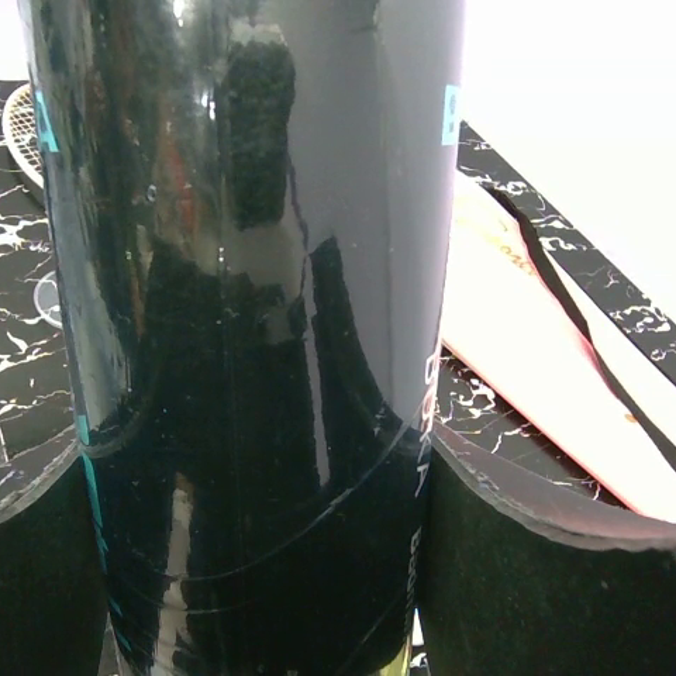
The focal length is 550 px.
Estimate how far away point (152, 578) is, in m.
0.090
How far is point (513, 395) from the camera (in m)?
0.482
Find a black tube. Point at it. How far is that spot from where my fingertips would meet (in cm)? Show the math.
Where the fingertips would meet: at (265, 416), depth ≈ 14.9 cm
Black tube: at (248, 154), depth ≈ 6.2 cm
Ahead = object depth - fingertip depth = 6.2 - 14.9 = -8.7 cm
Right of the fingertips ≈ -0.1 cm
Down from the fingertips ≈ -4.1 cm
Distance = √(ahead² + right² + down²) = √((-8.7)² + (-0.1)² + (-4.1)²) = 9.6 cm
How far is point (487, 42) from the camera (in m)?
0.770
